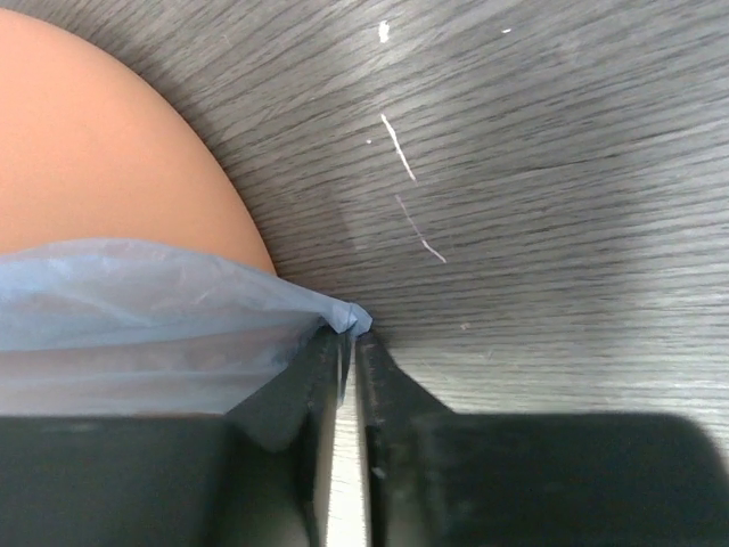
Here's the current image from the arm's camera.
- the blue trash bag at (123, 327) lateral displacement from the fingertips: Left 5.2 centimeters
- the blue trash bag camera depth: 11.7 centimeters
